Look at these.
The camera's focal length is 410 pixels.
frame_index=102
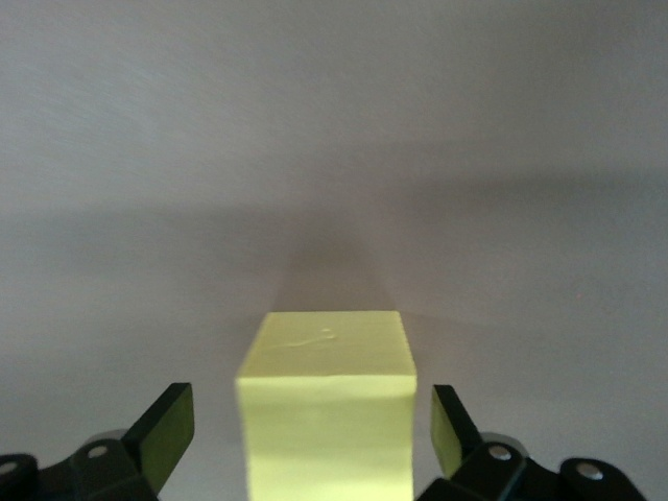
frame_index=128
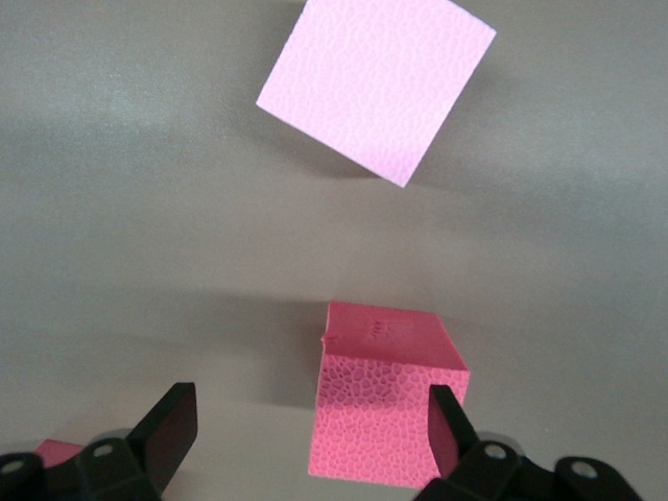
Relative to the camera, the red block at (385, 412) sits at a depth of 17 centimetres.
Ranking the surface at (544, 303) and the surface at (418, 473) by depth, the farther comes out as the surface at (544, 303).
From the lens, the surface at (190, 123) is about 20 centimetres away.
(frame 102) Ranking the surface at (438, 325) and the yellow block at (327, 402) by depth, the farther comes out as the surface at (438, 325).
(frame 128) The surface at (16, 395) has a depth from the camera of 24 centimetres.
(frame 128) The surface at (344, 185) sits 21 centimetres from the camera.
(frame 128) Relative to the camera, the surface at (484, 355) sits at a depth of 23 centimetres.
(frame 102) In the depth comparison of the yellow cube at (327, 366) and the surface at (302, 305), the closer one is the yellow cube at (327, 366).
